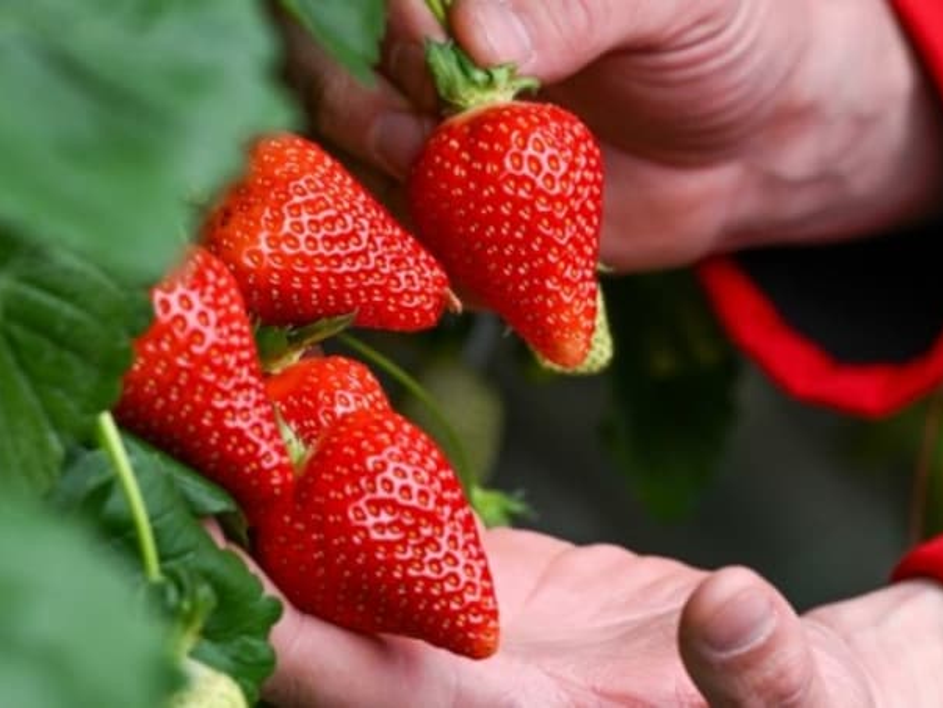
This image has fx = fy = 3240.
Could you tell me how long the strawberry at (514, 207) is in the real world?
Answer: It's about 2.4 inches long.
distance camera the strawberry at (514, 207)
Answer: It's about 22.6 inches away.
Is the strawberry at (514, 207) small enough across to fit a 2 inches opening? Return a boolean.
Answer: true
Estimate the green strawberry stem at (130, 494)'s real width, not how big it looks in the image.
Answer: Looks like 0.1 inches.
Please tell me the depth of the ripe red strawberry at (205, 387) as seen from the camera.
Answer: Close to 20.1 inches.
